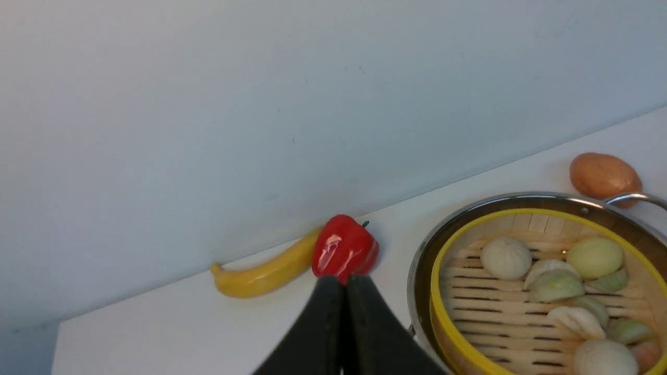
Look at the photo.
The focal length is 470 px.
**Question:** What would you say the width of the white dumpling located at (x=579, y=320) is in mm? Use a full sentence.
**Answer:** To fit around the white dumpling located at (x=579, y=320), the fingers should spread 26 mm.

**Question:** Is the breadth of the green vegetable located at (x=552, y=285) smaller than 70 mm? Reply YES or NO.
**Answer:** YES

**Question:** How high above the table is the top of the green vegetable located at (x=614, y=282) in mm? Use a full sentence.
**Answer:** Measured up from the table, the highest point of the green vegetable located at (x=614, y=282) is at 53 mm.

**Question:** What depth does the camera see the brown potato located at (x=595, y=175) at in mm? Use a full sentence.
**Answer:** The camera depth at the brown potato located at (x=595, y=175) is 589 mm.

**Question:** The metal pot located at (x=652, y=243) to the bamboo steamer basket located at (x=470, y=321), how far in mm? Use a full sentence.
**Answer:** The bamboo steamer basket located at (x=470, y=321) lies at a distance from the metal pot located at (x=652, y=243) of about 205 mm.

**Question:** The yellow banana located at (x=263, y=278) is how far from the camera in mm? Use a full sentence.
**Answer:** The picture puts the yellow banana located at (x=263, y=278) at a depth of 601 mm.

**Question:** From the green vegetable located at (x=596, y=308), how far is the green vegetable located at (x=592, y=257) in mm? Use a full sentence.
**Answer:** The 3D distance between the green vegetable located at (x=596, y=308) and the green vegetable located at (x=592, y=257) comes to 53 mm.

